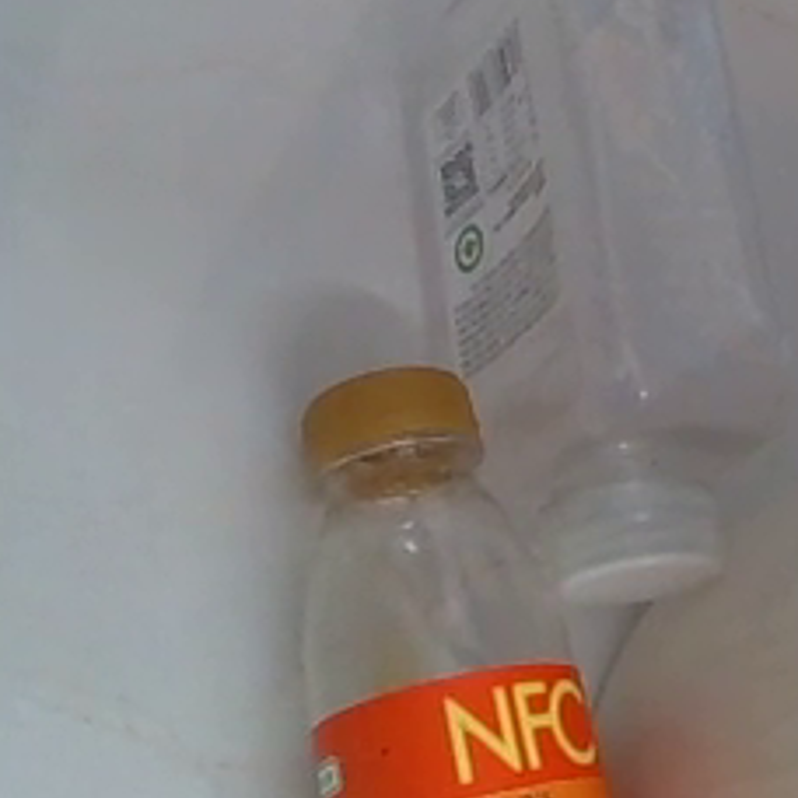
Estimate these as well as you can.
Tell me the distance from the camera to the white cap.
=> Around 30.7 cm
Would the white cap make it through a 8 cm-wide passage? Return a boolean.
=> True
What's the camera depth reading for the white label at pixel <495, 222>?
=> Around 34.3 cm
